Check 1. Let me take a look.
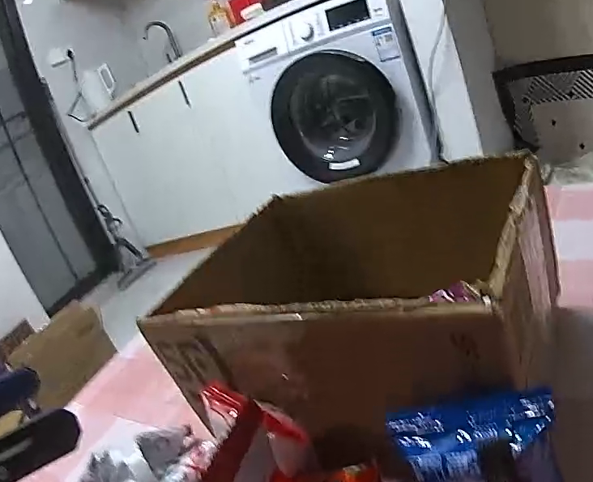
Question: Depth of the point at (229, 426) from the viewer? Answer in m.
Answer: Roughly 0.242 m

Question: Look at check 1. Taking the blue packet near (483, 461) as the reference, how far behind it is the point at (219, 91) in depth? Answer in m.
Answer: Roughly 2.368 m

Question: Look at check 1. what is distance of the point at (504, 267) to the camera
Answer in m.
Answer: Roughly 0.198 m

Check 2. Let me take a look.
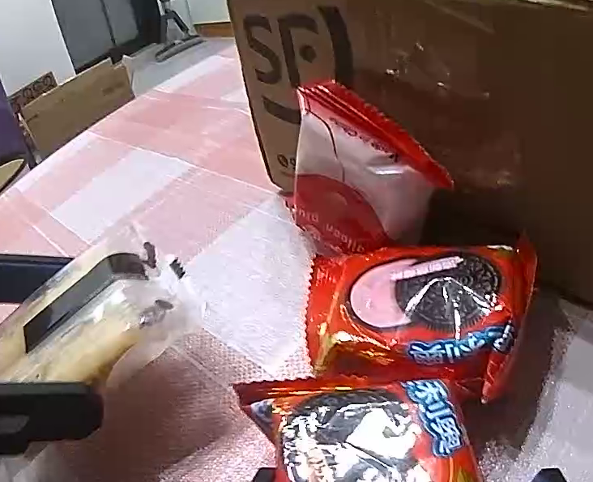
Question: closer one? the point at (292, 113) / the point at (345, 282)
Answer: The point at (345, 282)

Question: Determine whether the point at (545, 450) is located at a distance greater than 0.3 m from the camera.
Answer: No

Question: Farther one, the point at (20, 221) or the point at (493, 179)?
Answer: The point at (20, 221)

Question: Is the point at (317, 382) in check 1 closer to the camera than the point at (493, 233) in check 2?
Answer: No

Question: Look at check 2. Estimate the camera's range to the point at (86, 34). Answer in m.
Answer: Roughly 2.699 m

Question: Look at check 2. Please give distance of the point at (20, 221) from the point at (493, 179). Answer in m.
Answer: Roughly 0.362 m

